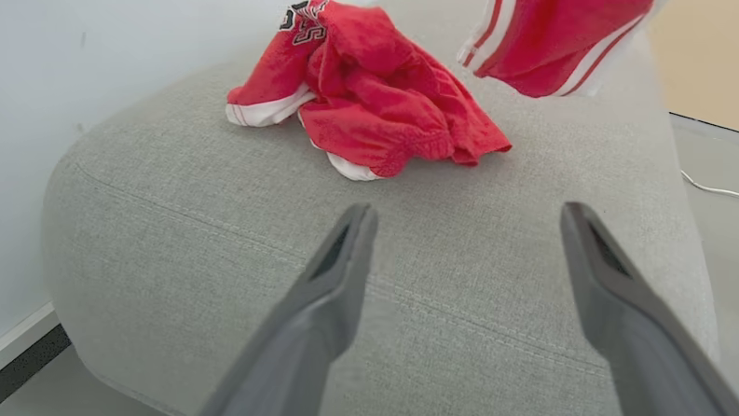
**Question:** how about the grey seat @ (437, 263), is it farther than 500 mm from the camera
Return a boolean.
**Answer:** false

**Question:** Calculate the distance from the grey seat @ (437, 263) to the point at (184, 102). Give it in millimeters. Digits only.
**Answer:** 270

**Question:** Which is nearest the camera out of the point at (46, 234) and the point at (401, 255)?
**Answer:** point at (401, 255)

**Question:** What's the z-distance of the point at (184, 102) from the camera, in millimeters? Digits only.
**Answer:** 422

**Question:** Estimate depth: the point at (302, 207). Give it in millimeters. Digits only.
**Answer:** 335

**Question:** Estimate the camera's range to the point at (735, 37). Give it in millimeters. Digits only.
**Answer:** 1044

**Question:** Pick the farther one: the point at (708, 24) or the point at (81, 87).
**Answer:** point at (708, 24)

